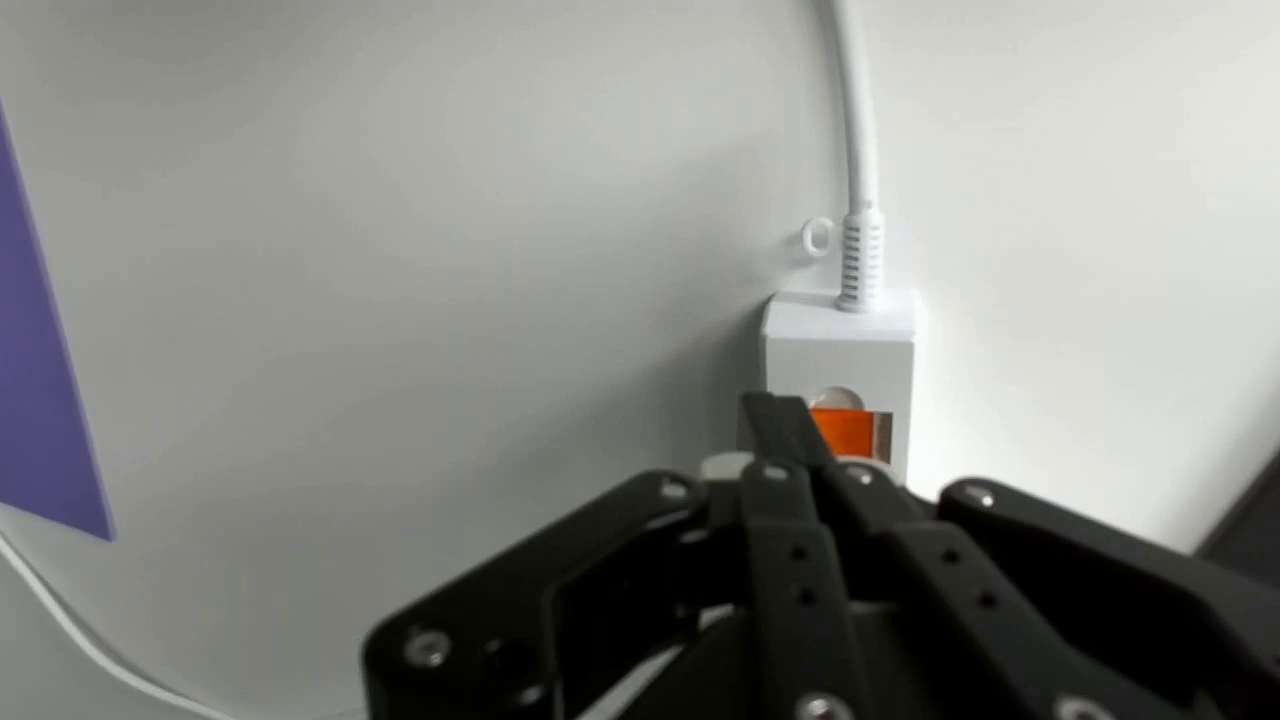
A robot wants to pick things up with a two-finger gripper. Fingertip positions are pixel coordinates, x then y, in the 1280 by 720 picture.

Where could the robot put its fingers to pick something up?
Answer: [[727, 324], [958, 334]]

